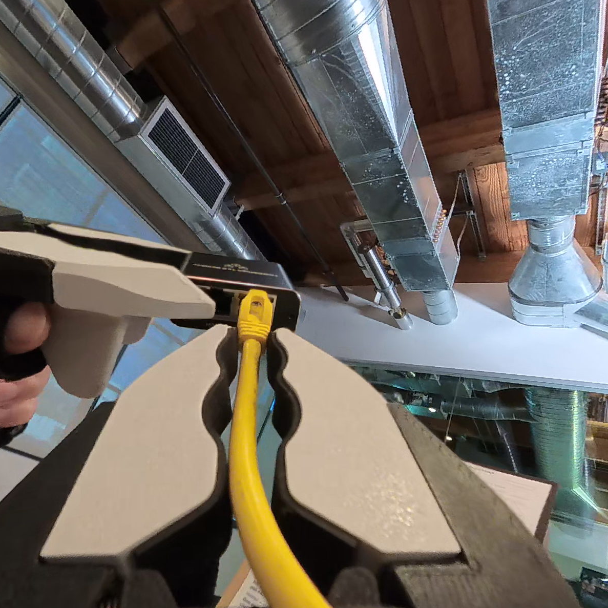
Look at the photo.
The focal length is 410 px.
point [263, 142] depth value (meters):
3.27
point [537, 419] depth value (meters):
4.23
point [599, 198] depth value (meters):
2.79
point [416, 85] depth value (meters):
2.61
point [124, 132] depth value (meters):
2.47
